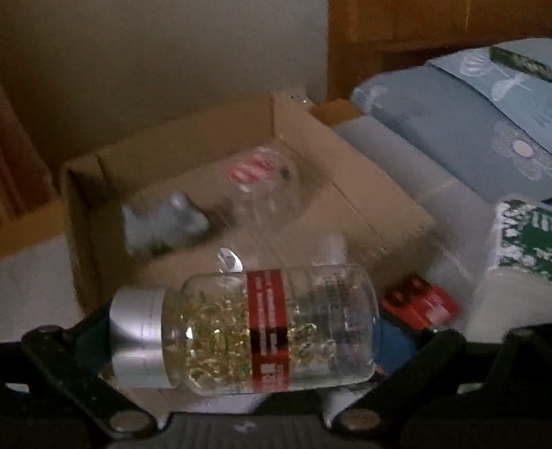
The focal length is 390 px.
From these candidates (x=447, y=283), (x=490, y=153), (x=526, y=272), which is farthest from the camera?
(x=490, y=153)

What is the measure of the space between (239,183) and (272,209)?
3.7 cm

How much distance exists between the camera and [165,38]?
2.475 ft

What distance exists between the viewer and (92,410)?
0.192 ft

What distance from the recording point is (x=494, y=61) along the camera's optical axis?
71.0 cm

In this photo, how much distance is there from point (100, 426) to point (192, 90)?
897 mm

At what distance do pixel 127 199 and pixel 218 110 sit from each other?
0.138 metres

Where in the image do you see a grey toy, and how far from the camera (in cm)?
(166, 226), 30.7 cm

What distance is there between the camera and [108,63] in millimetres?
731

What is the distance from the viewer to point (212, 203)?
0.392 metres

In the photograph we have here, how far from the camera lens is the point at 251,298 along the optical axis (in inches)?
4.80

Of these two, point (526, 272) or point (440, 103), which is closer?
point (526, 272)

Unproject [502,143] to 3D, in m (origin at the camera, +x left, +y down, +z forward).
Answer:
(-0.433, -0.150, 0.643)

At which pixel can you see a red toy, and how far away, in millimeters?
[420,302], 285 millimeters

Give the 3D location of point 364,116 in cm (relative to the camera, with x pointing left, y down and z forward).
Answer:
(-12.4, -14.9, 52.2)

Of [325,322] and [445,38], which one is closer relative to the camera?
[325,322]

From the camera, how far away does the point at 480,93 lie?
75.9 cm

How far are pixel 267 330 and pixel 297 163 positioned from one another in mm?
328

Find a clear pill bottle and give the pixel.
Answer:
(250, 331)

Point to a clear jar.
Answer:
(260, 181)

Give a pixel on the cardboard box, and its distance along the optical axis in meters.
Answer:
(360, 197), 0.352 meters

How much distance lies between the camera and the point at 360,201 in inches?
13.85
